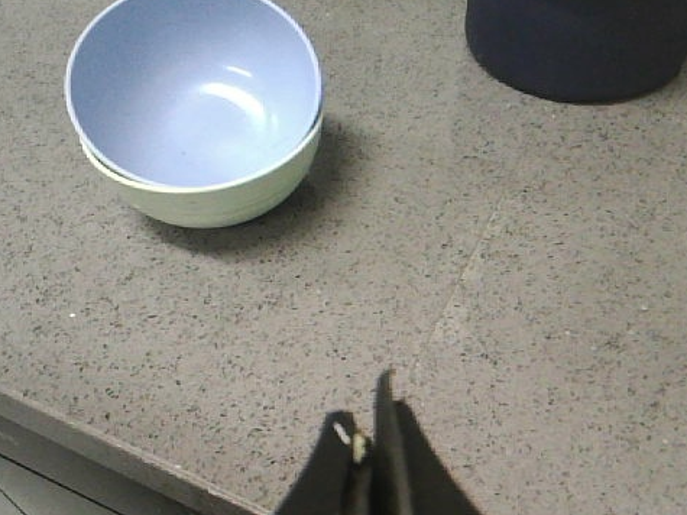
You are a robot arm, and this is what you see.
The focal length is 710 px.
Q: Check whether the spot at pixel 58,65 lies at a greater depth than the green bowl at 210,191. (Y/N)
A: Y.
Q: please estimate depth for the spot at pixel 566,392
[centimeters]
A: 33.0 centimeters.
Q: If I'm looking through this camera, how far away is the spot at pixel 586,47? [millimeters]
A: 441 millimeters.
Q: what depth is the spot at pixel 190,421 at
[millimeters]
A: 331 millimeters.
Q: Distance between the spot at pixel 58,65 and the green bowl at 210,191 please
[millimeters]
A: 250 millimeters.
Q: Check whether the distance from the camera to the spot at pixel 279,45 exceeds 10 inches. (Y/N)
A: Y.
